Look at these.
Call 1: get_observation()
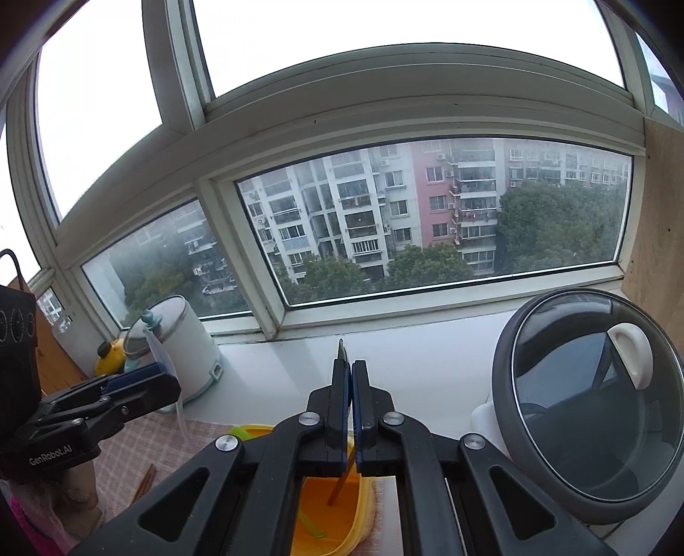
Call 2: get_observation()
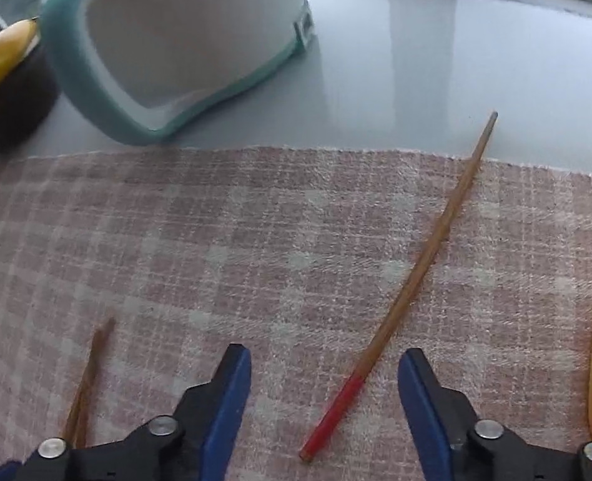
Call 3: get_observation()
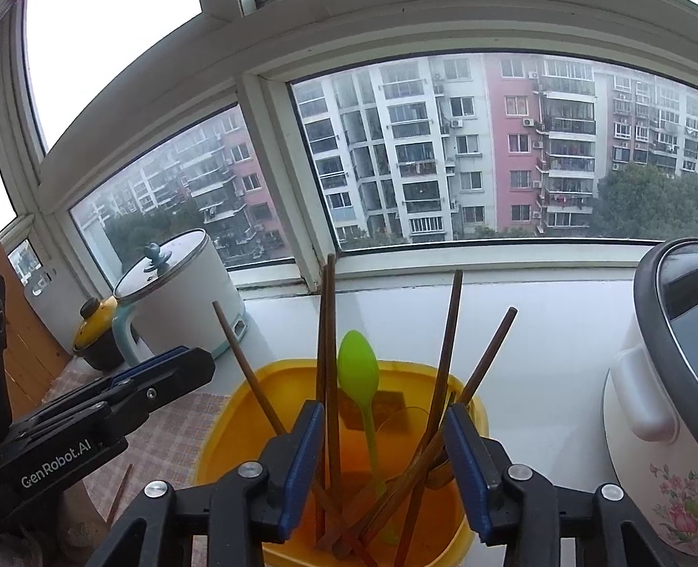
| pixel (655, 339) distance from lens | 4.8 inches |
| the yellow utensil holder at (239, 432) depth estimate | 6.9 inches |
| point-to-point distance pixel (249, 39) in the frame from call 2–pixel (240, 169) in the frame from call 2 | 3.4 inches |
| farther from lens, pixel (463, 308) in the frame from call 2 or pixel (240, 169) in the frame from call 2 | Pixel (240, 169) in the frame from call 2 |
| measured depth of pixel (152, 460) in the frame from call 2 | 2.6 inches |
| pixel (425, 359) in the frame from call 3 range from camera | 13.6 inches |
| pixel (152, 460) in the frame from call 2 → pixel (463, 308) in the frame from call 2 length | 6.0 inches |
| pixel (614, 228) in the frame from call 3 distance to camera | 15.0 inches |
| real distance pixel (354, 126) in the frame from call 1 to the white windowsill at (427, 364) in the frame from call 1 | 14.1 inches |
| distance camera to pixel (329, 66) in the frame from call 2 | 10.1 inches |
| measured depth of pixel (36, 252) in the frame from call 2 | 10.1 inches |
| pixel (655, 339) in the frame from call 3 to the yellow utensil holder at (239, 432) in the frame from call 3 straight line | 10.0 inches |
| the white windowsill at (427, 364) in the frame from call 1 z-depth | 15.5 inches |
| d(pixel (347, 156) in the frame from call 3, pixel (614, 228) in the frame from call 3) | 16.6 inches |
